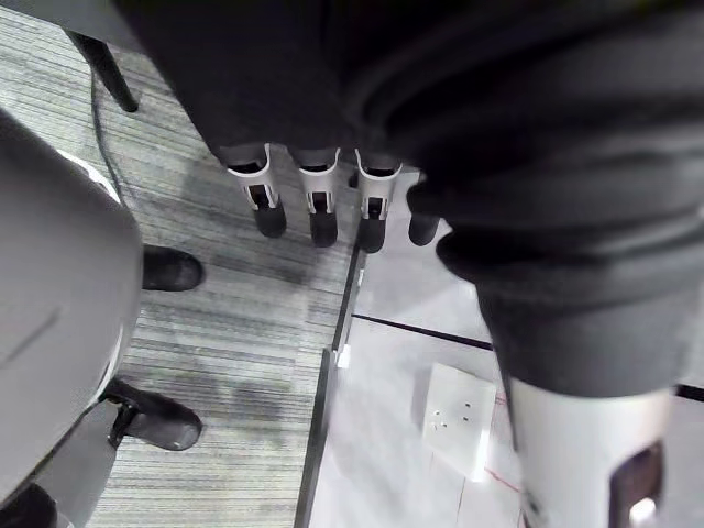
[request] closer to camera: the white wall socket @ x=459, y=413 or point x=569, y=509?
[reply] Point x=569, y=509
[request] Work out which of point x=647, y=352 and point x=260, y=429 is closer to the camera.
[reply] Point x=647, y=352
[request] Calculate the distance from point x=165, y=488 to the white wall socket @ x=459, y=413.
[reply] Roughly 53.6 cm
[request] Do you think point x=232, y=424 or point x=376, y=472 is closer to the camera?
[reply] Point x=376, y=472
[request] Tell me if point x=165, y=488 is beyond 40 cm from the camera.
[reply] Yes
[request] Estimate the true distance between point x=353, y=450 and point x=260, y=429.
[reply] Roughly 20.4 cm
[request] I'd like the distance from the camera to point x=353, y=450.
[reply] Roughly 50.9 cm
